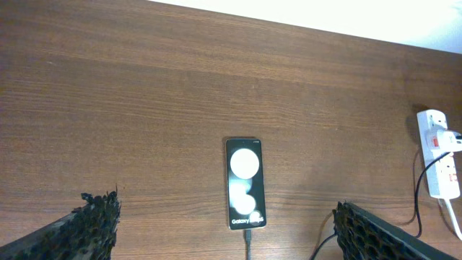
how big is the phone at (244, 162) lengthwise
6.5in
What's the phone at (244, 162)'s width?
2.7in
